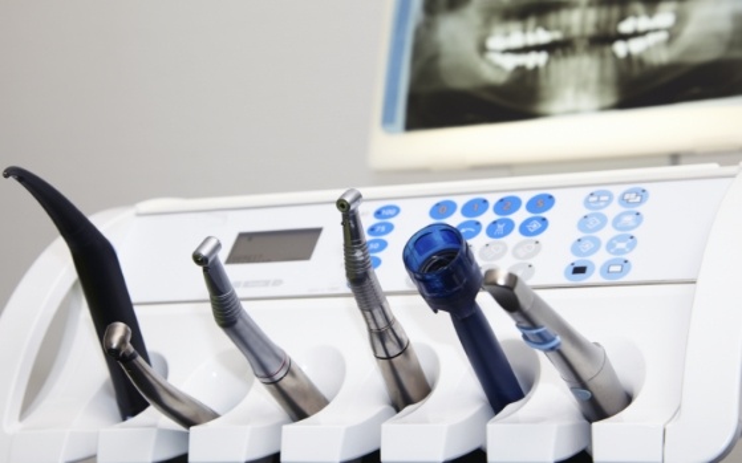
Q: What's the straight distance from the surface at (x=417, y=259) over to the contra-angle handpiece @ (x=378, y=312)?
A: 9.7 centimetres
Q: What's the straight distance from the blue plastic light shield @ (x=444, y=269) over to the small display screen @ (x=274, y=246)?
A: 30.3 centimetres
Q: What's the straight distance from the surface at (x=688, y=195) over to the surface at (x=393, y=110)?
A: 33.7 centimetres
Q: Please report the distance between the lens and the blue plastic light shield @ (x=444, y=269).
A: 85.4 centimetres
Q: Find the distance between the small display screen @ (x=274, y=246) and the camera.
A: 113.8 centimetres
Q: The surface at (x=186, y=345) and the contra-angle handpiece @ (x=378, y=312): which one is nearer to the camera?
A: the contra-angle handpiece @ (x=378, y=312)
Q: Which one is closer to the lens, the surface at (x=688, y=195) or the surface at (x=417, y=259), in this image?
A: the surface at (x=417, y=259)
Q: distance camera the surface at (x=393, y=110)
A: 130.5 centimetres
